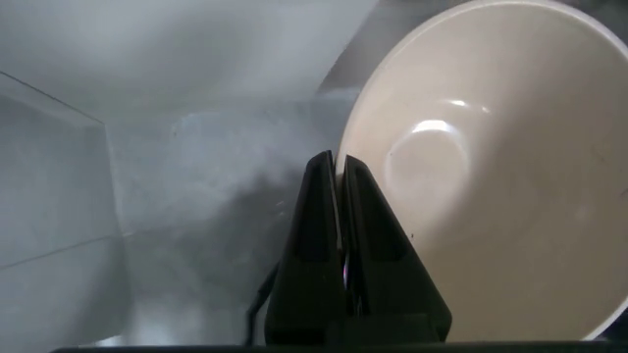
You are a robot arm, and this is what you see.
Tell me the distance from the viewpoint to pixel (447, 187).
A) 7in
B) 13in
A) 7in
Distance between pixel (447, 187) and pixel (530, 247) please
2in
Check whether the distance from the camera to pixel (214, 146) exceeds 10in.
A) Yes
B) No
A) Yes
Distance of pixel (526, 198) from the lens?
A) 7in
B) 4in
A) 7in
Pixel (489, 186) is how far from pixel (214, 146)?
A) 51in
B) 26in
B) 26in
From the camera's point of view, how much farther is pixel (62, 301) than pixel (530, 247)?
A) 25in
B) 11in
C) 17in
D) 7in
B) 11in
